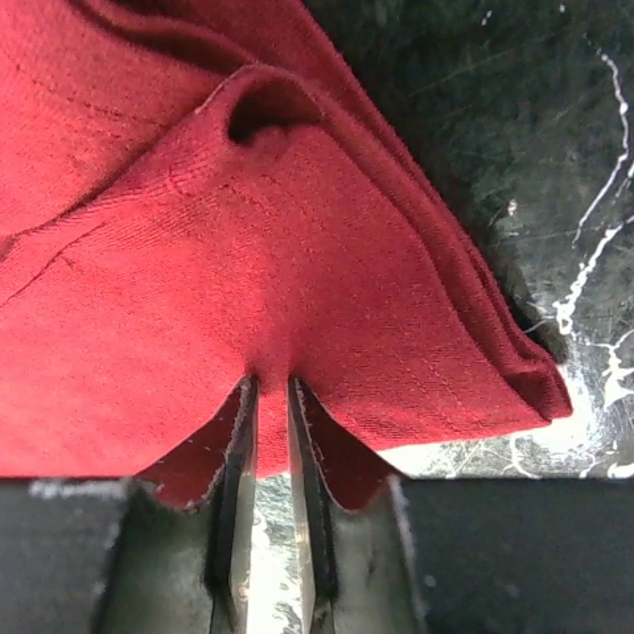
Query: How far are the fingers' ends from the red cloth at pixel (132, 208)?
Result: 2.6 in
